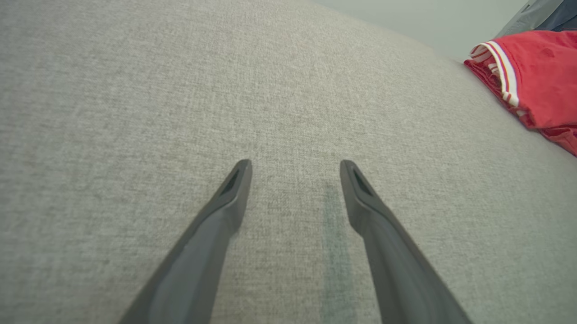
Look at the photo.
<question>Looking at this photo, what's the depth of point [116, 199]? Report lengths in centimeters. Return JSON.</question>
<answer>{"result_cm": 8}</answer>
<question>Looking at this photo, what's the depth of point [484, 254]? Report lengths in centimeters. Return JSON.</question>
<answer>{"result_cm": 12}</answer>
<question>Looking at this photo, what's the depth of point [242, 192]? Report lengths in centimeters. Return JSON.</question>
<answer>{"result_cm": 9}</answer>
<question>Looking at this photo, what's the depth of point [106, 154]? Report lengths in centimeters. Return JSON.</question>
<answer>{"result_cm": 9}</answer>
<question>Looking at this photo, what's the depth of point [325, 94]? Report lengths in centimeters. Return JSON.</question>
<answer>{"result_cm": 15}</answer>
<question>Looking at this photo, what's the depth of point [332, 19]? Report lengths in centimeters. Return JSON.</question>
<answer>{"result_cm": 24}</answer>
